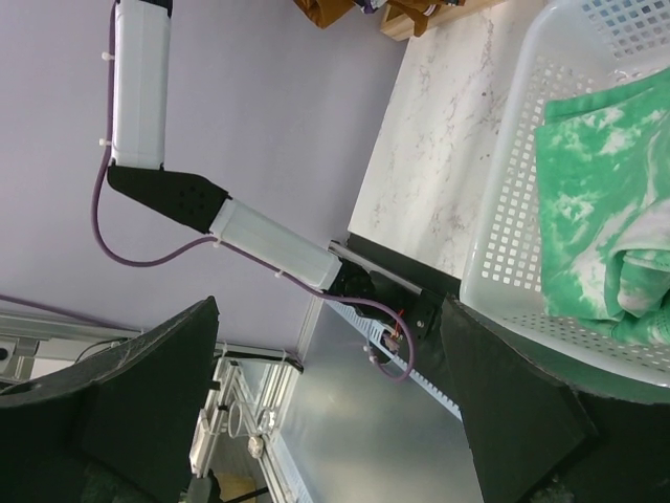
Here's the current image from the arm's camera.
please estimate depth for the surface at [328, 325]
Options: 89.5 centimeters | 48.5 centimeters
89.5 centimeters
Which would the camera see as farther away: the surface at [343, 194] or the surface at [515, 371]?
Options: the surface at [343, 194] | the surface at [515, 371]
the surface at [343, 194]
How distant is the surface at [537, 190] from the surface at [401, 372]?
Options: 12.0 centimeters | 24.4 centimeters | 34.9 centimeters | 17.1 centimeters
34.9 centimeters
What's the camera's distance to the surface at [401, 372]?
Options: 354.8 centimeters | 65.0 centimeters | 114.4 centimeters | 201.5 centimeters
65.0 centimeters
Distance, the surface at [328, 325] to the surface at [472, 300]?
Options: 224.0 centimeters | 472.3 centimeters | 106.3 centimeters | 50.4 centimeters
50.4 centimeters
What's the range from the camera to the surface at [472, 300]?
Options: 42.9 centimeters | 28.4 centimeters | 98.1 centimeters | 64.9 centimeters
42.9 centimeters
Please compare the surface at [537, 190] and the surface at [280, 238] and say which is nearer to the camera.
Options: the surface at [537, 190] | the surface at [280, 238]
the surface at [537, 190]
